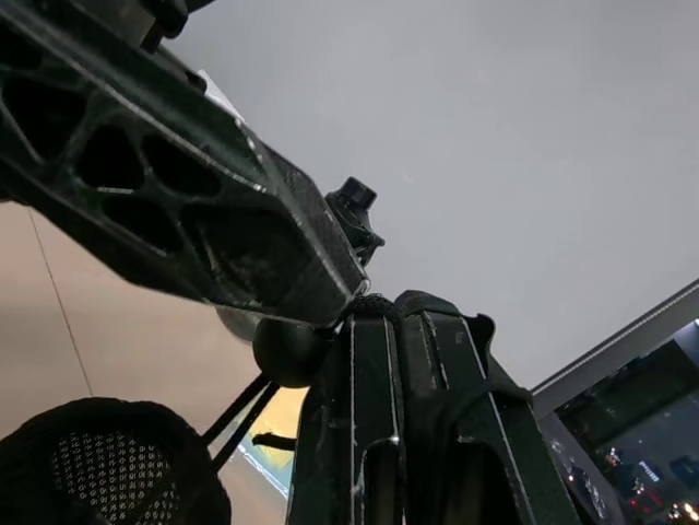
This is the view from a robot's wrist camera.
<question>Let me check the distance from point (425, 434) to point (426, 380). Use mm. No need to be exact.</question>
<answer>8</answer>
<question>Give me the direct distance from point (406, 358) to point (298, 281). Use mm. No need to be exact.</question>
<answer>21</answer>
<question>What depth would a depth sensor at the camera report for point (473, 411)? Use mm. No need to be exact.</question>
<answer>61</answer>
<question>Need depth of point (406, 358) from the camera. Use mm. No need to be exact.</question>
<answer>69</answer>
